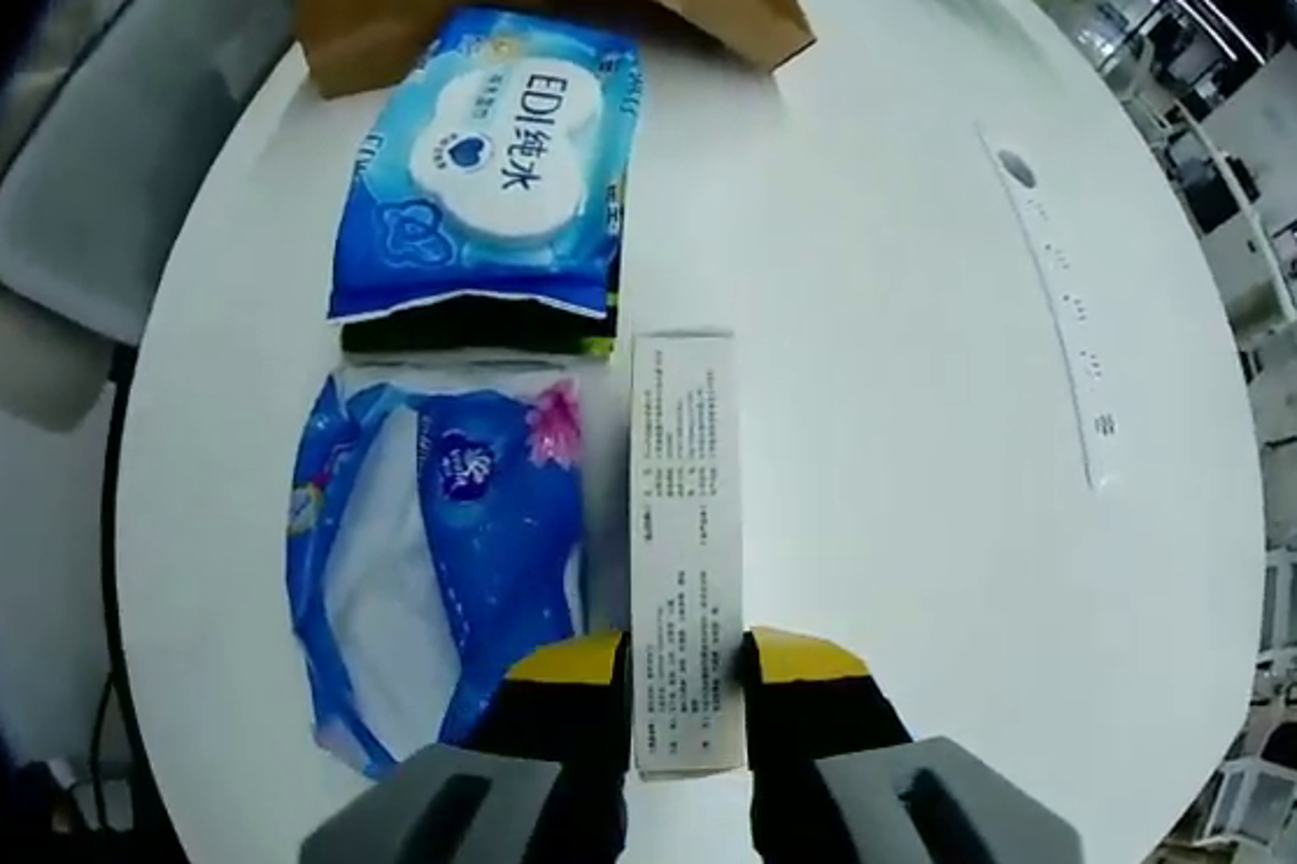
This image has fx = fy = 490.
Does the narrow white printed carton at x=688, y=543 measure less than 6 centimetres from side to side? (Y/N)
Y

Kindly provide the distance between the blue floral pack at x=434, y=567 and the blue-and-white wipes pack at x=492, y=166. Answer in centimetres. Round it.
14

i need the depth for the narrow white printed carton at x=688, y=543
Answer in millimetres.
119

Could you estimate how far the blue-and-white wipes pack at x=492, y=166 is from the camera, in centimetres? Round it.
16

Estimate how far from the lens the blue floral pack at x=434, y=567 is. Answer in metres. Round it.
0.11

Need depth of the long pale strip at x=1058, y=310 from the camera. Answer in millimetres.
255

